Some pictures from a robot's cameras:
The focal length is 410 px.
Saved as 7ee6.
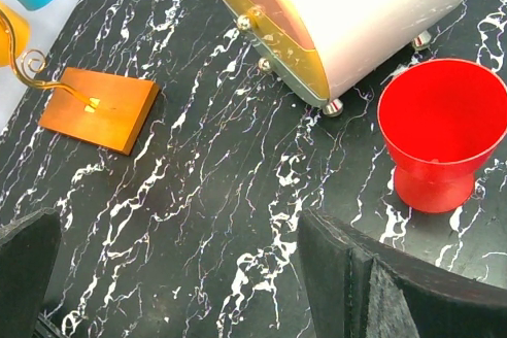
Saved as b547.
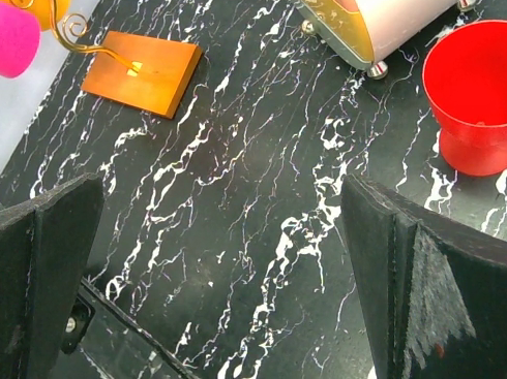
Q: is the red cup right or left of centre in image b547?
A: right
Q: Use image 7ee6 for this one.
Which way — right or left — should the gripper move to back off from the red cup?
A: left
